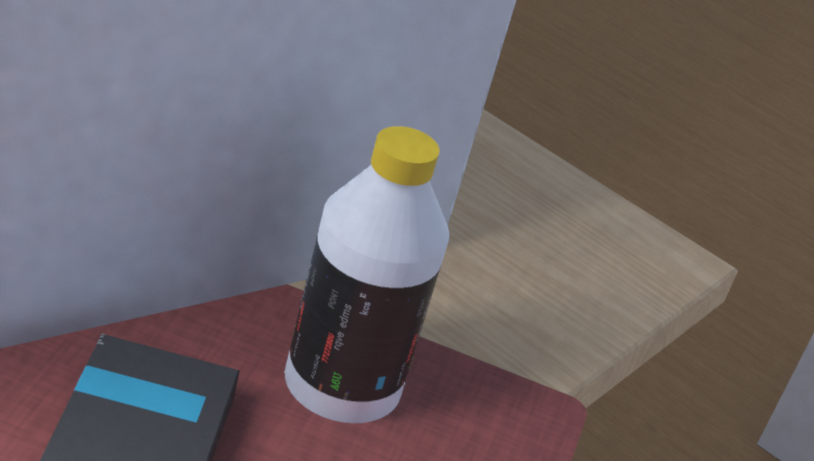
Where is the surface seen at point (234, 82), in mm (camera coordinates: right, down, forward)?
(-83, -72, 715)

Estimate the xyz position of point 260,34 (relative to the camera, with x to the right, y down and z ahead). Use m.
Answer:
(-0.070, -0.093, 0.705)

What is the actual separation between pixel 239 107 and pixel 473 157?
283mm

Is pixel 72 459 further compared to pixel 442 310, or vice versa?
pixel 442 310

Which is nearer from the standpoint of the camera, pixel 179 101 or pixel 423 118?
pixel 179 101

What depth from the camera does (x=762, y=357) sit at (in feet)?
6.885

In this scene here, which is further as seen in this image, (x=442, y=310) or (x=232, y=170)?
(x=442, y=310)

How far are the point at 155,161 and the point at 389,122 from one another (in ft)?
0.451

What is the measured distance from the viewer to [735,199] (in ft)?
7.969

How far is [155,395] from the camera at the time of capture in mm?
705

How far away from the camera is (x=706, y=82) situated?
2740mm

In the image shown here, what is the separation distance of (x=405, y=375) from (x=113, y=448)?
0.520 ft

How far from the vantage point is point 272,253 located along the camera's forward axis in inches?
31.72

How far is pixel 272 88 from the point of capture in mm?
731

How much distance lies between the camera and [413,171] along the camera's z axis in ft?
2.231

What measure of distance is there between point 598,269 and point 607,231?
0.043m

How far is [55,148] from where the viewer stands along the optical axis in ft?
2.226
